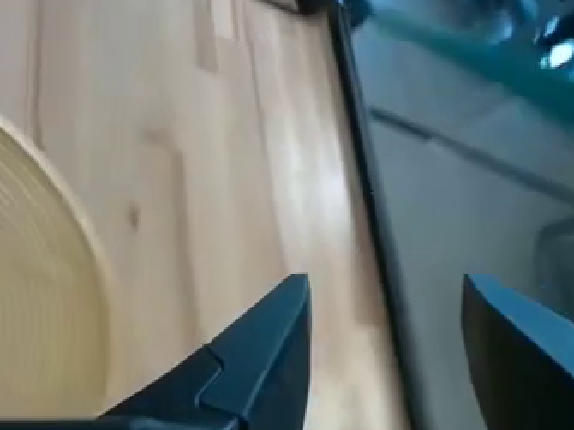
Say the depth of the spot at (381, 103). Report lengths in feet. Roughly is fine. Digits only.
Answer:
8
Verify: the spot at (281, 336) has smaller depth from the camera than the spot at (245, 197). (Y/N)
Answer:
Y
Could you estimate how far the spot at (396, 143) is from the camera, in feet? Roughly is fine. Digits only.
Answer:
8
Please compute the straight-line distance between the spot at (281, 336) and the spot at (528, 213). Report lengths in feet. Roughly is fine. Digits only.
Answer:
11
please estimate depth for the spot at (528, 213)
Report lengths in feet. Roughly is fine. Digits only.
Answer:
10
please estimate depth for the spot at (511, 271)
Report lengths in feet. Roughly is fine. Digits only.
Answer:
9
I need to know if the spot at (485, 324) is closer than 0.5 ft to the camera. (Y/N)
Answer:
Y
Based on this photo, what's the distance between the spot at (381, 103) and the spot at (245, 197), in feet? Roughly is fine. Digits only.
Answer:
7
